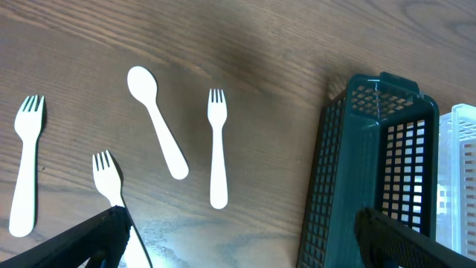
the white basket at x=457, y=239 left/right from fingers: right 29 cm
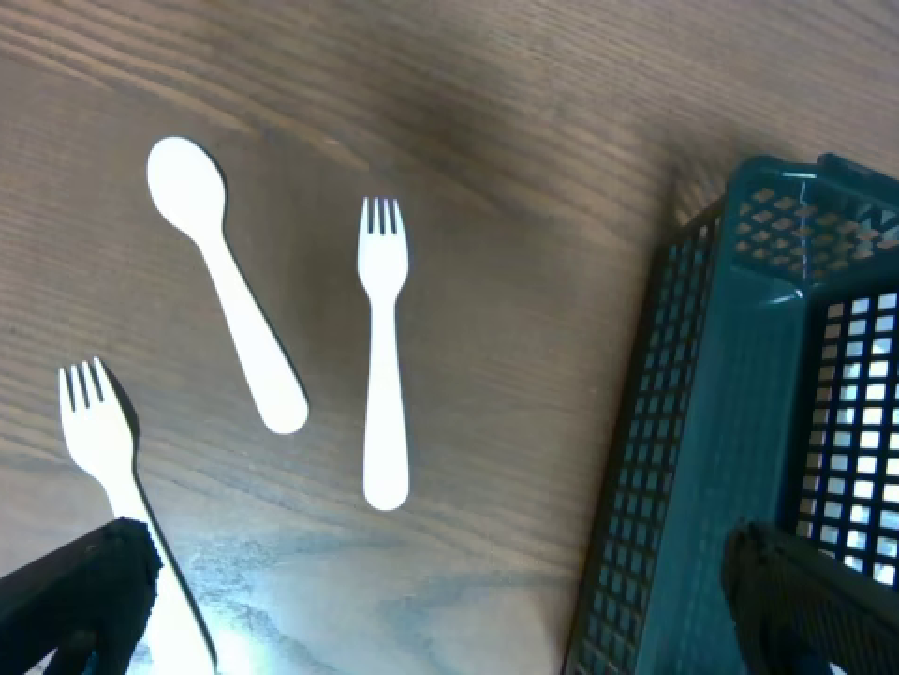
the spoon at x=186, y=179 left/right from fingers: left 12 cm
